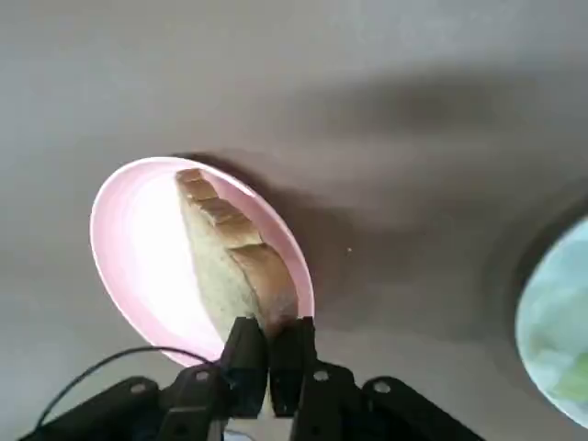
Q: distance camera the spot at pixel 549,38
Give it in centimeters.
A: 16.8 cm.
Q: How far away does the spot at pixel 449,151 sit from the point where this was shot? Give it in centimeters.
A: 20.3 cm.
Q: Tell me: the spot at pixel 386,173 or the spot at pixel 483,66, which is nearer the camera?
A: The spot at pixel 483,66.
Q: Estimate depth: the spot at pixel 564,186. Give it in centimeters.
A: 19.0 cm.
